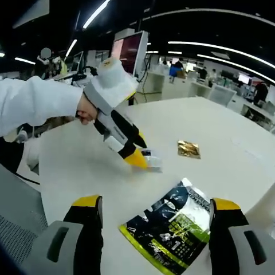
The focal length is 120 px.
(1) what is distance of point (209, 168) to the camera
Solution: 25.3 centimeters
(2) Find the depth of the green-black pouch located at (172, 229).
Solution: 14.1 centimeters
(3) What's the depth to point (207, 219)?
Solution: 14.7 centimeters
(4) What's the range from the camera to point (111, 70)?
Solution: 14.7 centimeters
